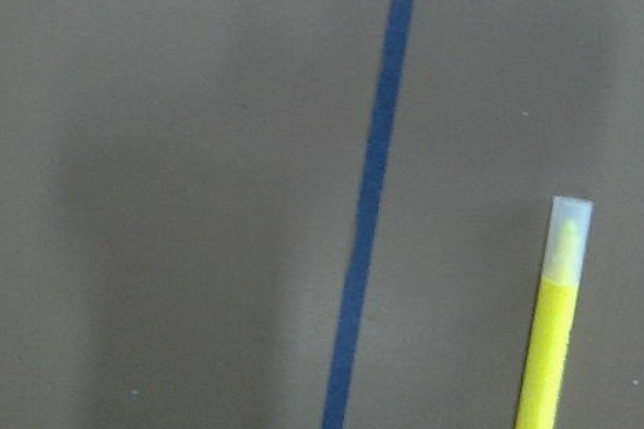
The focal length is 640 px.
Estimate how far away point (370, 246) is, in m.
0.28
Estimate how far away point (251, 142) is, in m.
0.28
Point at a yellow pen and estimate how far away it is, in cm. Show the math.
Pixel: (571, 215)
Endpoints: (532, 332), (569, 338)
Span in the image = √((569 - 532)² + (338 - 332)²) = 37 px
Real span ≈ 1.6 cm
Distance = focal length · real span / span in the image = 640 · 1.6 / 37 = 27.7 cm
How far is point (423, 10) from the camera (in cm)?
27.4
